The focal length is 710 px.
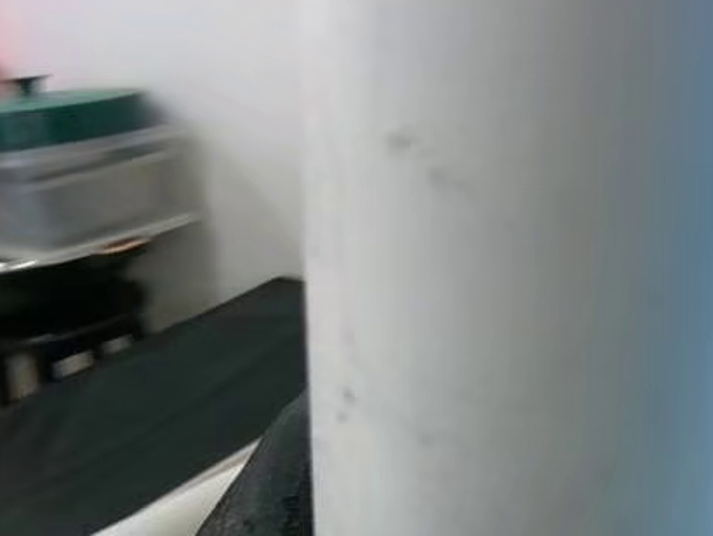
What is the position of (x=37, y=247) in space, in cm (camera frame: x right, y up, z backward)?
(-40.8, 2.4, -95.2)

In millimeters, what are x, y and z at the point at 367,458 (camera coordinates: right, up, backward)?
(1, -16, -58)

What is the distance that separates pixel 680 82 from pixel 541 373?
0.02 meters

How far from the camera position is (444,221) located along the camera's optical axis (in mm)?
50

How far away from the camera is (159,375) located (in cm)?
84.0

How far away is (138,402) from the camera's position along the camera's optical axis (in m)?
0.80

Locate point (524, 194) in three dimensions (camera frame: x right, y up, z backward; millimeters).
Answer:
(12, 5, -48)

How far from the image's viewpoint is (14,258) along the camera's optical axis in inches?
38.22

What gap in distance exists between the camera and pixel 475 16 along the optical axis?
46 mm

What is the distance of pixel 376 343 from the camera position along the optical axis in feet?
0.18

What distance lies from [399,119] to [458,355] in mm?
18

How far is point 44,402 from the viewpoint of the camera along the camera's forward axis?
2.667ft

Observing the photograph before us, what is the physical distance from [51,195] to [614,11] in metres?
0.98

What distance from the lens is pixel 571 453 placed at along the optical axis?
0.05m

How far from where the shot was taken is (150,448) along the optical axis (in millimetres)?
718

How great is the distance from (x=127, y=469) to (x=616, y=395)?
0.70 m
